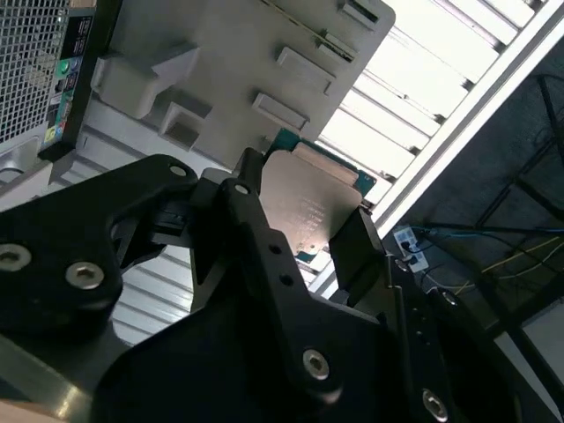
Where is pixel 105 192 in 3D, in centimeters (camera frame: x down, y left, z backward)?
(-0.4, 4.1, -8.2)

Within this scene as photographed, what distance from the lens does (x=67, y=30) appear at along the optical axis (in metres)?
0.275

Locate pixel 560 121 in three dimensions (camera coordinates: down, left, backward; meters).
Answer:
(-0.296, -0.934, -1.153)

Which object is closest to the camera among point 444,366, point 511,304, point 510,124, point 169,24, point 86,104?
point 444,366

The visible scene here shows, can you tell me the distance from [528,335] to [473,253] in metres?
0.341

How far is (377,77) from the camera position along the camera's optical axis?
0.338 m

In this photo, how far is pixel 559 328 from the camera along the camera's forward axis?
1170 millimetres

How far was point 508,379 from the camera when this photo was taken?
8.6cm

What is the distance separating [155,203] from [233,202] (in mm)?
21

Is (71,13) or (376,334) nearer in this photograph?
(376,334)

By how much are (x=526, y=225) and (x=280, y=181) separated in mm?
1535

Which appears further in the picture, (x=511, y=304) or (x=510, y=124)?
(x=511, y=304)

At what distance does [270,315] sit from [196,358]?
0.050ft

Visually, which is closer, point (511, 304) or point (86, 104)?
point (86, 104)

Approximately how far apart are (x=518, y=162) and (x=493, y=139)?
5.65 inches

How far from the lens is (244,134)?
36.4 centimetres

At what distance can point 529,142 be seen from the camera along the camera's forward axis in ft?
3.903

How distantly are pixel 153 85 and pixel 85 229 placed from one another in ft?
0.553

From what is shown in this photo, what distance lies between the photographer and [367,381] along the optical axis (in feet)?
0.232

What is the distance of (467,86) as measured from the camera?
0.341 meters

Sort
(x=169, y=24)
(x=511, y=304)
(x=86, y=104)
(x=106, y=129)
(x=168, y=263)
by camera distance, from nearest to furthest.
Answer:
(x=169, y=24) < (x=86, y=104) < (x=106, y=129) < (x=168, y=263) < (x=511, y=304)

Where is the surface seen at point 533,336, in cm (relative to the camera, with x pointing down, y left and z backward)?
(44.4, -88.8, -121.0)

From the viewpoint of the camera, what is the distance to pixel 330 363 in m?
0.063
